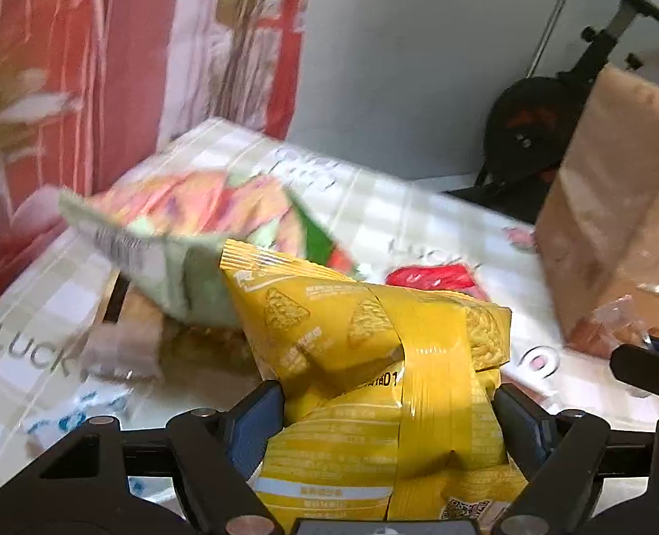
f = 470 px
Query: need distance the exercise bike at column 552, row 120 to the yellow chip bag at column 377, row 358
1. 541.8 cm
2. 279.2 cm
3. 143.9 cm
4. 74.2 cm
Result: 3. 143.9 cm
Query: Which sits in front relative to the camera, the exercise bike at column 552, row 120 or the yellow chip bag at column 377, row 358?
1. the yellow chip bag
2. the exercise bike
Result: 1. the yellow chip bag
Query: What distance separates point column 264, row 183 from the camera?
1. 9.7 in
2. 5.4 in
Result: 1. 9.7 in
